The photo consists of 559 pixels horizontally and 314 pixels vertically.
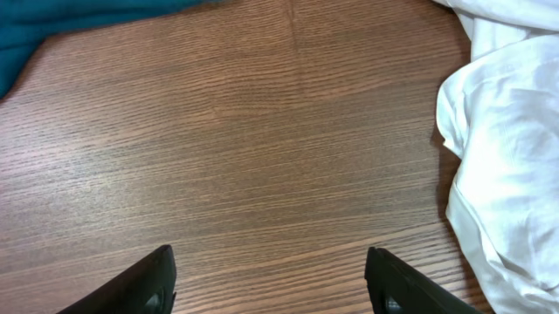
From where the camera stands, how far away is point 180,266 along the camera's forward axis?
0.232 metres

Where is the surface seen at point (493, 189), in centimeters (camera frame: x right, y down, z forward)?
(16.8, 2.6, 21.8)

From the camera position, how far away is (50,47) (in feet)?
0.762

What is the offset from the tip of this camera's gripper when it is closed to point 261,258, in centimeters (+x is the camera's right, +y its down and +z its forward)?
(-1.2, 4.9, 13.8)

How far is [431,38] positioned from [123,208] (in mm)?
292

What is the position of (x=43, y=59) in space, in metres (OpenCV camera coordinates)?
(-0.193, -0.080, 0.232)

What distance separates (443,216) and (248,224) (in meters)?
0.162

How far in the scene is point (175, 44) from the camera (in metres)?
0.233

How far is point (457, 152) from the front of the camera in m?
0.229

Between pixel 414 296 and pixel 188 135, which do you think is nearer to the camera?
pixel 414 296

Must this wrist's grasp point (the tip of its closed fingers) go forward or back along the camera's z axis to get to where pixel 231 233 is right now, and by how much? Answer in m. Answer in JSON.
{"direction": "forward", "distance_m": 0.138}

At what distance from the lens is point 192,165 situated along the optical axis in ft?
0.763

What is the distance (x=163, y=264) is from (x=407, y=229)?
8.24 inches

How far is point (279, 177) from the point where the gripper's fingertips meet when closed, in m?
0.140

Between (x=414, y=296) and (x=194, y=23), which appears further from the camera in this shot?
(x=194, y=23)

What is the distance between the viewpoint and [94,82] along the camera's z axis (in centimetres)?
23.2

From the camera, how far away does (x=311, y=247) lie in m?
0.233

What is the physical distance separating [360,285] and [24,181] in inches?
11.42

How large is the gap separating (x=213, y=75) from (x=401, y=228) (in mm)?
201

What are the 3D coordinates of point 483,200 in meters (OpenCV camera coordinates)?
(0.161, 0.034, 0.219)

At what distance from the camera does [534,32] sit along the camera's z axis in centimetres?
21.7

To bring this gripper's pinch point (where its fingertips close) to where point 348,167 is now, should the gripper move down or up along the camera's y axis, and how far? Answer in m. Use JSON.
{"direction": "up", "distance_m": 0.026}

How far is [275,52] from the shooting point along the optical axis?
9.23 inches

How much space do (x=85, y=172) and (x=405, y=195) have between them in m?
0.266

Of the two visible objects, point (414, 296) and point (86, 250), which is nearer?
point (414, 296)
